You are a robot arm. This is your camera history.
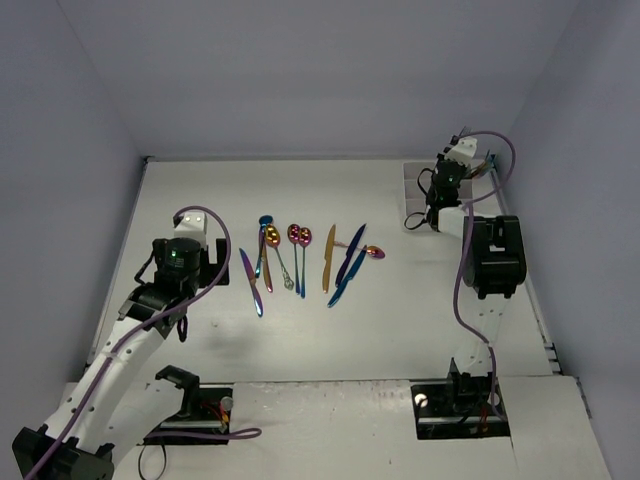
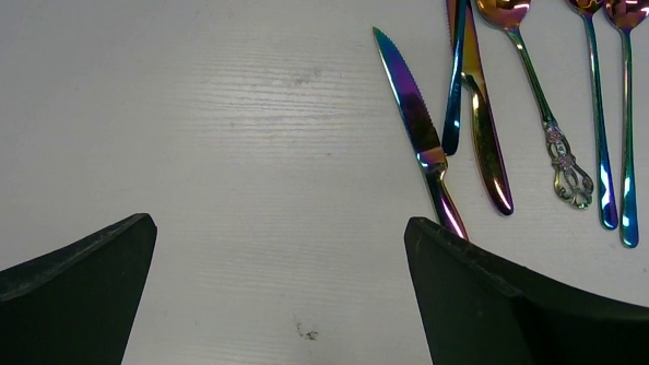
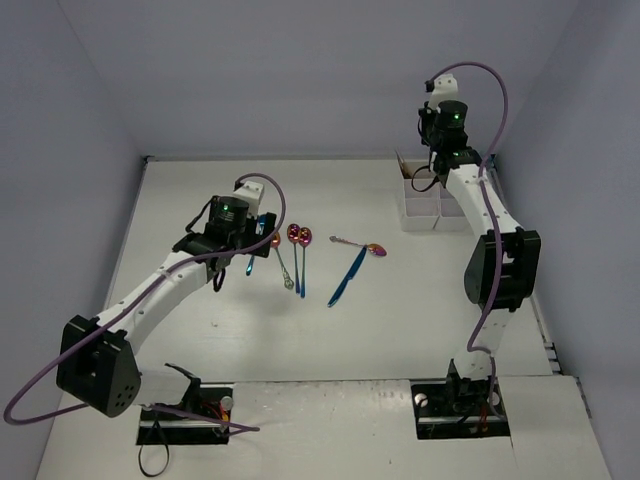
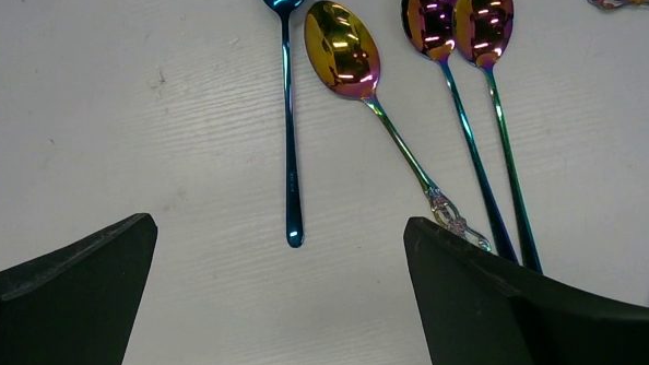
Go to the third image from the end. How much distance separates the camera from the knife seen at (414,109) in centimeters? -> Somewhere near 31.0 centimeters.
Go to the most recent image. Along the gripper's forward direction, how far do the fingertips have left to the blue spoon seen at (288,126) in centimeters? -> About 12.9 centimeters along the axis.
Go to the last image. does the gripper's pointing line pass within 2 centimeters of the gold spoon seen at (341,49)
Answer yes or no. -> no
